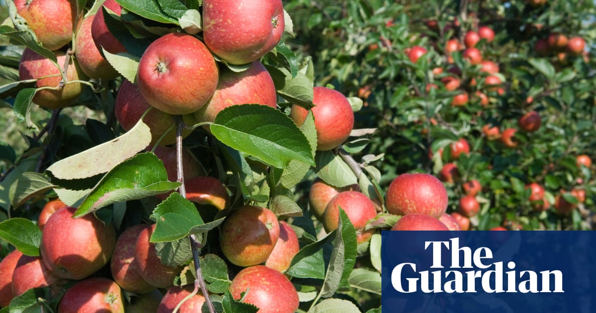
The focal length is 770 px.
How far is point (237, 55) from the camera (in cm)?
67.8
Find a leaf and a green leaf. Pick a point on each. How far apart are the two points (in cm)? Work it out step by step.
Leaf: at (103, 155), depth ≈ 66.9 cm
Green leaf: at (128, 183), depth ≈ 63.6 cm
Difference in the image plane ≈ 3.7 cm
Depth difference = 66.9 - 63.6 = 3.3 cm
Straight-line distance = sqrt(difference in the image plane^2 + depth difference^2) = sqrt(3.7^2 + 3.3^2) = 5.0 cm
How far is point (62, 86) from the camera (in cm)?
79.8
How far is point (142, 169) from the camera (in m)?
0.648
